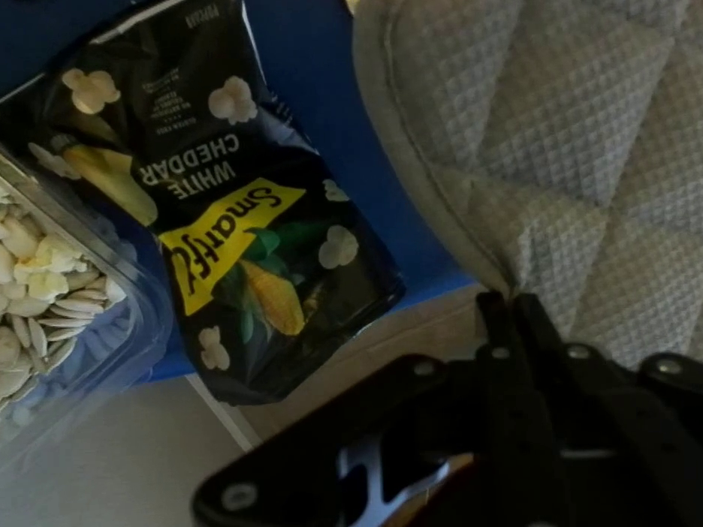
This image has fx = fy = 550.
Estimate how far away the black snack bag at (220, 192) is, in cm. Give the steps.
Actual size ≈ 16.2 cm
Opposite edges: (93, 40), (345, 341)
Size in the image = √((345 - 93)² + (341 - 40)²) = 393 px
Depth = focal length · actual size / size in the image = 550 · 16.2 / 393 = 22.7 cm
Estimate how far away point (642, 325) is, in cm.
18.3
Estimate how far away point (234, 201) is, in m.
0.240
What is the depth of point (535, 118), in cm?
15.6
